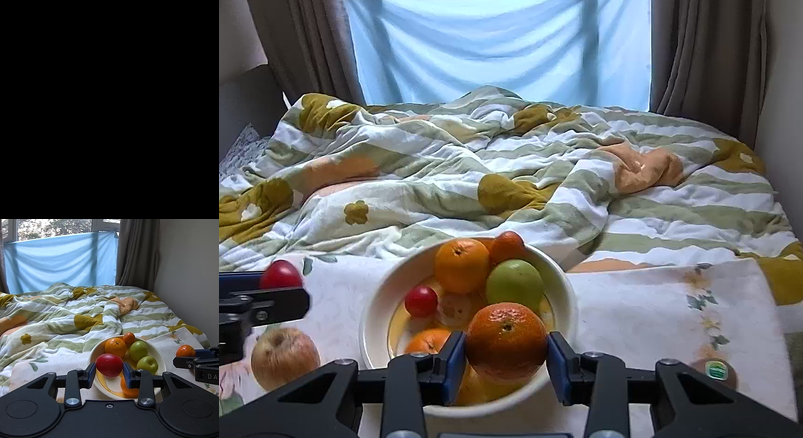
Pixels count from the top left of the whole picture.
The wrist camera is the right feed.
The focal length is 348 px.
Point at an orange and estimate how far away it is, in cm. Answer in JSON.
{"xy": [506, 342], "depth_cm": 12.3}
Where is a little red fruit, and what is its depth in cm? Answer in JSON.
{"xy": [421, 301], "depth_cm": 32.2}
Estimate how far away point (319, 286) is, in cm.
38.8
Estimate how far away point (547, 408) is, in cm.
26.3
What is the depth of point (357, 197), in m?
0.78
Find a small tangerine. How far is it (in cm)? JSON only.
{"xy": [507, 246], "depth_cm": 33.1}
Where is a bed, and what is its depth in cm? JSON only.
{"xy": [685, 223], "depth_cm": 68.3}
